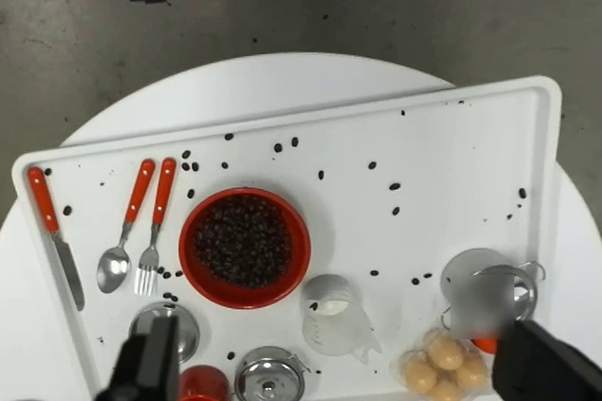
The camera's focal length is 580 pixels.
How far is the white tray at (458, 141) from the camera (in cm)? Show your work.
Actual size ≈ 66.7 cm
Edges: (53, 303), (554, 227)
Size in the image = sqrt((554 - 53)^2 + (303 - 227)^2) = 507 px
Depth = focal length * actual size / size in the image = 580 * 66.7 / 507 = 76.3 cm
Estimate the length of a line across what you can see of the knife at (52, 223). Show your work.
Actual size ≈ 21.4 cm
Edges: (32, 166), (82, 309)
Size in the image = sqrt((82 - 32)^2 + (309 - 166)^2) = 151 px
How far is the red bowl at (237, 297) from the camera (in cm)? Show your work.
Actual size ≈ 16.6 cm
Edges: (178, 248), (310, 248)
Size in the image = 310 - 178 = 132 px
Depth = focal length * actual size / size in the image = 580 * 16.6 / 132 = 72.9 cm
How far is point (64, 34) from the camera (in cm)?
144.8
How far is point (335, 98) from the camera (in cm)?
68.8
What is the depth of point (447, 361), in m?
0.769
